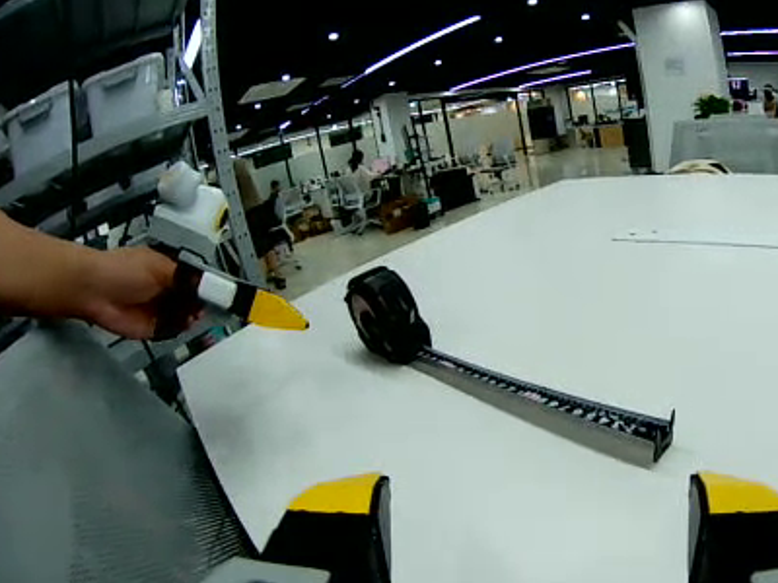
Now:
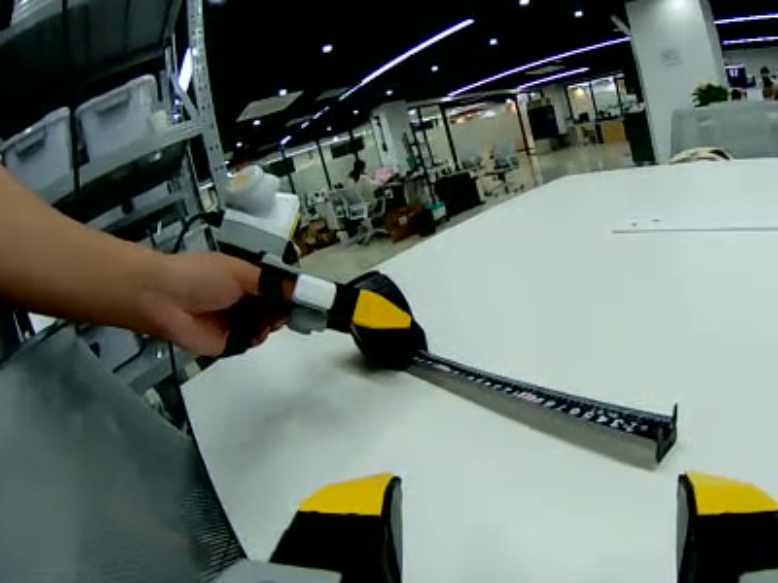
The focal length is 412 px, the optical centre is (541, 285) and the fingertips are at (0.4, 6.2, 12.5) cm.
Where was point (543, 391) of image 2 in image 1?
[547, 391]
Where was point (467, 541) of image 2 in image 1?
[466, 538]
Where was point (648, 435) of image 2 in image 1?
[647, 437]
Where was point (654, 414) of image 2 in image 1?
[652, 418]
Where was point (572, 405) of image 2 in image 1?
[575, 406]
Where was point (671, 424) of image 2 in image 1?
[668, 428]
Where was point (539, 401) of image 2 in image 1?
[543, 401]
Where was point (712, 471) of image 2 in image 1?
[722, 471]
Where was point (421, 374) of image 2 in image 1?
[425, 369]
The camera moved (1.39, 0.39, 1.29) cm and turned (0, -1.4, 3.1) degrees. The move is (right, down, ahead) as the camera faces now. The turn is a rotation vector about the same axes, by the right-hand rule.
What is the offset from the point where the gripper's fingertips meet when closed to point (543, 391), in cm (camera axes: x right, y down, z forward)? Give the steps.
In image 1: (547, 391)
Lens distortion: small
Without the rotation = (547, 391) rotated by (0, 1.4, -3.1) degrees = (563, 390)
Shift in x = 563 - 543 = 20 px
Pixels from centre = 563 - 541 = 22 px
Depth = (focal length * move right - pixels from centre * move ahead) / shift = (412 * 1.39 - 22 * 1.29) / 20 = (572.68 - 28.38) / 20 = 544.3 / 20 = 27.2 cm
Right of the camera: about 0.1 cm
Down from the camera: about 7.2 cm
Offset = (right, down, depth) - fingertips = (0.1, 7.2, 27.2) - (0.4, 6.2, 12.5) = (-0.3, 1.0, 14.7) cm
Is that point where the fingertips would close? no
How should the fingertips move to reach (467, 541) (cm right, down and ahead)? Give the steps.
In image 1: (466, 538)
Lens distortion: too large to triangulate
Depth: about 17.7 cm
Right of the camera: about -3.7 cm
Down from the camera: about 12.9 cm
Offset = (right, down, depth) - fingertips = (-3.7, 12.9, 17.7) - (0.4, 6.2, 12.5) = (-4.1, 6.7, 5.2) cm
Is that point where the fingertips would close? no
